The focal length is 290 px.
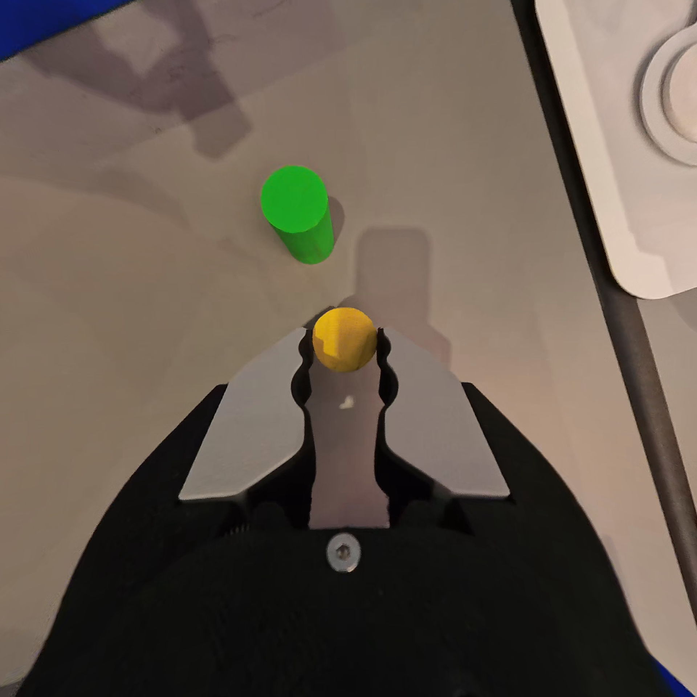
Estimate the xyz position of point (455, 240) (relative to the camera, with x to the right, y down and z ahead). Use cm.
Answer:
(7.1, -7.2, 19.5)

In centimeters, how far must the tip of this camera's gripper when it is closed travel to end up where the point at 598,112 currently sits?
22.1

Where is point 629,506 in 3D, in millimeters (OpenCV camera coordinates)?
(195, 110, 203)

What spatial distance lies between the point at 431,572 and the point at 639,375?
24.0 centimetres

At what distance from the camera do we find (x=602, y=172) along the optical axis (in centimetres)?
18.9

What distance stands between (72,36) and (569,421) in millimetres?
414

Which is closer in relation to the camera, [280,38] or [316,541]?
[316,541]

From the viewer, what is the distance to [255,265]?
0.195 metres

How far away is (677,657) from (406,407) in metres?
0.320

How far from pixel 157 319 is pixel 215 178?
0.101m

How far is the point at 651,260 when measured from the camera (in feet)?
0.631

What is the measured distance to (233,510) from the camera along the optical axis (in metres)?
0.062

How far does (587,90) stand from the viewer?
187mm

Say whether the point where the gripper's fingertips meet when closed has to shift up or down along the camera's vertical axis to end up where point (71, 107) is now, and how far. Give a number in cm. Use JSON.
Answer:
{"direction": "up", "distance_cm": 15.0}

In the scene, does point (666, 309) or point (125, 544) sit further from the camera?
point (666, 309)

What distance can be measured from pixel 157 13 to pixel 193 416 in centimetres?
26.9

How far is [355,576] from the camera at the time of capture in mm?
47

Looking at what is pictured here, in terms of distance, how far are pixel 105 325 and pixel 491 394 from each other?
26.5cm

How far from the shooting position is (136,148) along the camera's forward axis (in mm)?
192

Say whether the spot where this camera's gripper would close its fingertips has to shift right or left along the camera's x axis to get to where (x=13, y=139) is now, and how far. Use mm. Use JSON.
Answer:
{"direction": "left", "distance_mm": 217}

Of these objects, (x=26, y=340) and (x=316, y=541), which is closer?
(x=316, y=541)

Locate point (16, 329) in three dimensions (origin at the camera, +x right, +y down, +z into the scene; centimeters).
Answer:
(-22.3, -1.3, 19.6)

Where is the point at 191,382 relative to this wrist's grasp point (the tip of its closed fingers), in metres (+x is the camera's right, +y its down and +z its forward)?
(-0.105, 0.030, 0.053)

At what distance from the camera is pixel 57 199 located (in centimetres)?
19.3

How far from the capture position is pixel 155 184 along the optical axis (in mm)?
193
